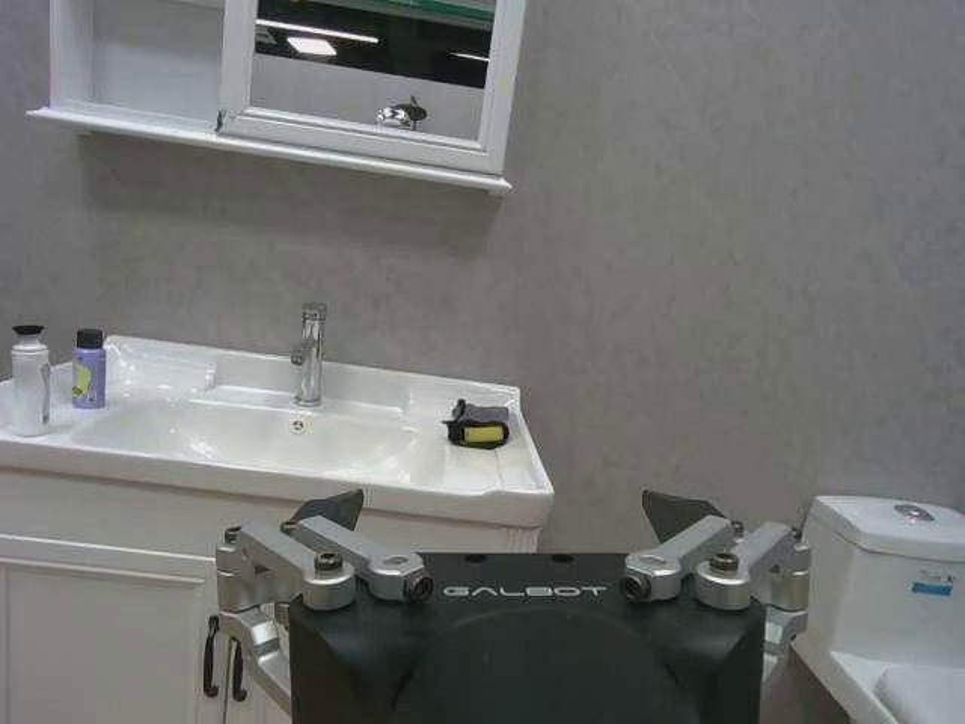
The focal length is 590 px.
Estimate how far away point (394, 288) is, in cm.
114.9
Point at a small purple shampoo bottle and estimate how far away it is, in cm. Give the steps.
Pixel: (89, 370)
Edges: (89, 329), (89, 408)
Apparent span = 408 - 329 = 79 px
Physical span ≈ 12.7 cm
Distance from the camera = focal length × physical span / apparent span = 590 × 12.7 / 79 = 94.8 cm
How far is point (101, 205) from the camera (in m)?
1.091
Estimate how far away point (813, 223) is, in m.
1.165
